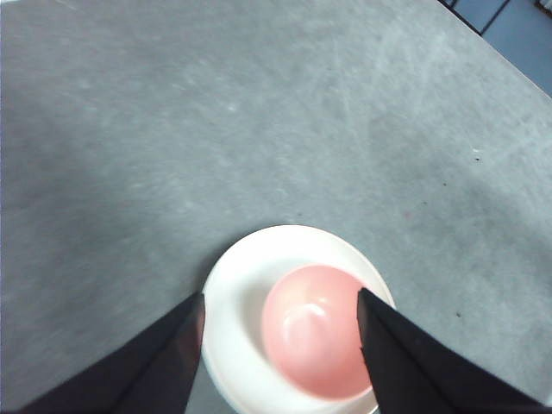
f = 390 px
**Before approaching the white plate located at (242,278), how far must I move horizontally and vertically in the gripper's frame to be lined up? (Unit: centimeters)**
4.2 cm left, then 13.7 cm down

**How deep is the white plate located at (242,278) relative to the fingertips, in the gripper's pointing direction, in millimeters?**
Around 245 mm

